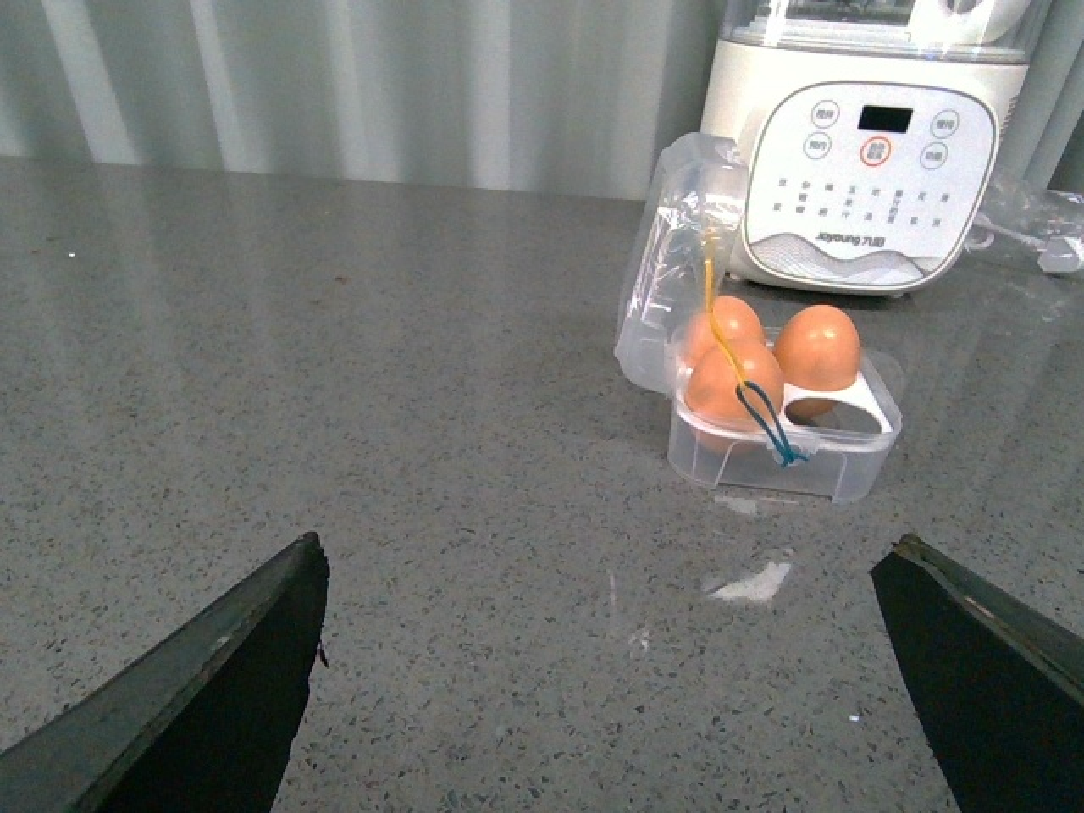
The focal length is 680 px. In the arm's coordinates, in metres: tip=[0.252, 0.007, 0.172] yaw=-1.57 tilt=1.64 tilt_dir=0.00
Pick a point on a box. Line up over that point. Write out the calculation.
Box: at (829, 464)
Spot straight below the gripper: below the image
Error right in the image ≈ 0.123 m
Error up in the image ≈ 0.177 m
Image right, in the arm's axes = (cos(yaw), sin(yaw)) = (cos(-1.57), sin(-1.57)) = (0.001, -1.000)
Image up, in the arm's axes = (-sin(yaw), cos(yaw)) = (1.000, 0.001)
Move = error right × image right + error up × image up = 0.123 × (0.001, -1.000) + 0.177 × (1.000, 0.001) = (0.177, -0.123) m
Goal = tip + move = (0.252, 0.007) + (0.177, -0.123) = (0.429, -0.116) m
Length of the move = √(0.177² + (-0.123)²) = 0.216 m
Lined up before moving (within 0.02 m)? 0.216 ≥ 0.02, so no
